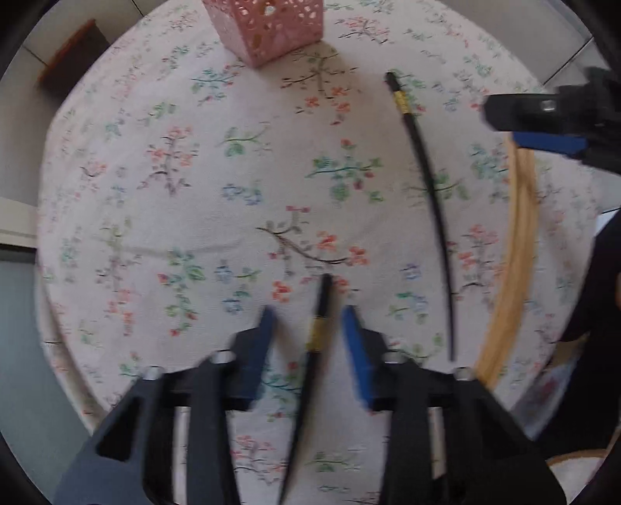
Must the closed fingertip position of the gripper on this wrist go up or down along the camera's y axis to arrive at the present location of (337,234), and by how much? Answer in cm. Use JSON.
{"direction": "up", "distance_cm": 4.5}

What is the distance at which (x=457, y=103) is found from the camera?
12.9 cm

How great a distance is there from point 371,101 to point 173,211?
0.476 feet

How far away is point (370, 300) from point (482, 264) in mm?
77

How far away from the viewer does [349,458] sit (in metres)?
0.114

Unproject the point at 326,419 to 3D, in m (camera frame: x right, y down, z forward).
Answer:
(0.009, 0.098, 0.117)

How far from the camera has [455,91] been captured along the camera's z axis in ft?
0.428

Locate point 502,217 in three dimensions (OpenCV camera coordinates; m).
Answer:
(0.130, -0.025, 0.123)

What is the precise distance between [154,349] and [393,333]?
0.148m

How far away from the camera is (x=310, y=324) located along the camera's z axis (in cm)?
12.2

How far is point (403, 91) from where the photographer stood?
0.131m

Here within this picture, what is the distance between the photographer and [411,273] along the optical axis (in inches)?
4.81

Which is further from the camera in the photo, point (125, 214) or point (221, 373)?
point (125, 214)

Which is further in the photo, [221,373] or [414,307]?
[414,307]

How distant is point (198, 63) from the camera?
0.140 metres

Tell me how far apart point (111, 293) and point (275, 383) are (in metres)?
0.132

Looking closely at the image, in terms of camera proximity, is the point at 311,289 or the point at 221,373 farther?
the point at 311,289

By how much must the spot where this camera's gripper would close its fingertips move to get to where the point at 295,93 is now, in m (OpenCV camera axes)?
(-0.010, -0.141, 0.003)

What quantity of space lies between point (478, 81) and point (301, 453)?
1.069 feet

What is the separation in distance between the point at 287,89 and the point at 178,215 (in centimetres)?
10.9

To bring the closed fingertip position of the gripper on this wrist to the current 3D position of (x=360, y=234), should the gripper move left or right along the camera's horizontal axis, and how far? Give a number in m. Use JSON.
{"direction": "right", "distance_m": 0.027}

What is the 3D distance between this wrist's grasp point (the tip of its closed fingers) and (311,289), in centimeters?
1.8

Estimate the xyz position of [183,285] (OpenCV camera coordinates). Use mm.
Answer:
(-74, 18, 125)

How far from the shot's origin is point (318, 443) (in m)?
0.116

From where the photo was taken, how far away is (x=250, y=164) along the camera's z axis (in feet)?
0.424
